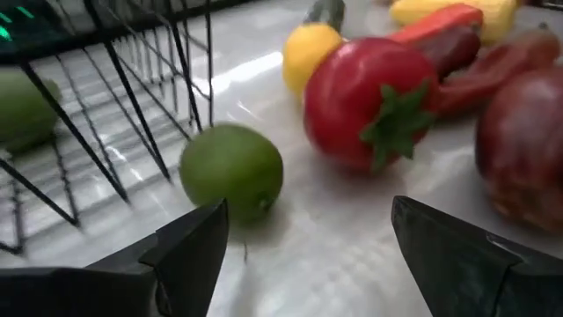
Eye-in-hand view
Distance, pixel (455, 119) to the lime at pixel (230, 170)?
176 mm.
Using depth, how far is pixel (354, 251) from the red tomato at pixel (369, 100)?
71 mm.
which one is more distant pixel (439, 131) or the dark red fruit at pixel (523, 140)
Pixel (439, 131).
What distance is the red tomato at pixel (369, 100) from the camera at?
131 mm.
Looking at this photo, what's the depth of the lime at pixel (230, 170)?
122 mm.
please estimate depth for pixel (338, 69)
137 mm.
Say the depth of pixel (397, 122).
139 mm.
